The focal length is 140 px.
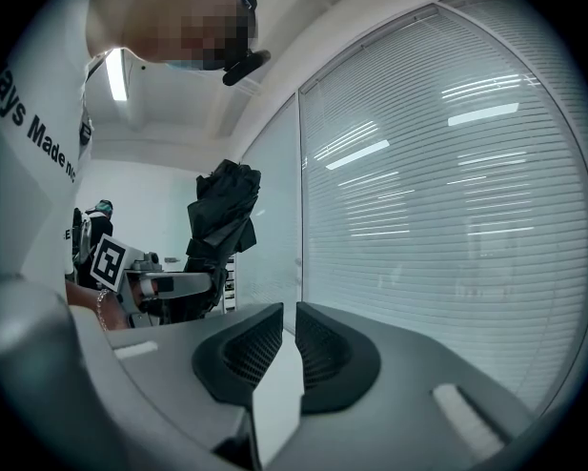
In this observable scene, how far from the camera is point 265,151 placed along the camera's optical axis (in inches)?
46.33

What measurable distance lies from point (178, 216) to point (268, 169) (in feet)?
6.376

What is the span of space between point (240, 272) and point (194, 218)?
140.1cm

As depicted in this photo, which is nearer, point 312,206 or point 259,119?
point 312,206

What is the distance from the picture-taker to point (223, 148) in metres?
2.635

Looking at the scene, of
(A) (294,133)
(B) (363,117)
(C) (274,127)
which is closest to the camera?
(B) (363,117)

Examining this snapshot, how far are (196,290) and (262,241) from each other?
0.914m

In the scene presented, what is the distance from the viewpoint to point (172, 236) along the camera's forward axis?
6.247 feet

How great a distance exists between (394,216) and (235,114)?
10.624 ft

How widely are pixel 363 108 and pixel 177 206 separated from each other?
2730 millimetres

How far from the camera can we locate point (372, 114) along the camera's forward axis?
43.7 centimetres

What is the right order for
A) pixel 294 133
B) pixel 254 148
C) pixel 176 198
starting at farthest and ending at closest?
pixel 176 198 > pixel 254 148 > pixel 294 133

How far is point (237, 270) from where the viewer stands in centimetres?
152.5

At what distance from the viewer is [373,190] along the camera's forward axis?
0.454m

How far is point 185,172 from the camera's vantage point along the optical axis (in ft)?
6.971

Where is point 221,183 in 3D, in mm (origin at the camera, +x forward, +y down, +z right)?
(186, -74, -103)

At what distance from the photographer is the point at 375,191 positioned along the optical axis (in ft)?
1.462

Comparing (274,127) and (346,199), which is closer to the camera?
(346,199)

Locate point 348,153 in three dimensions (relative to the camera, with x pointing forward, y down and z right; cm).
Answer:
(53.2, -33.9, 22.6)

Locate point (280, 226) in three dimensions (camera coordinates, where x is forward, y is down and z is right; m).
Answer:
(0.880, -0.056, -0.082)

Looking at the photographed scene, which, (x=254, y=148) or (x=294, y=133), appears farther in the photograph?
(x=254, y=148)

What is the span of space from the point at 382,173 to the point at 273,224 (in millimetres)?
704

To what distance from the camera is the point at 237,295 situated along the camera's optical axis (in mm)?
1500
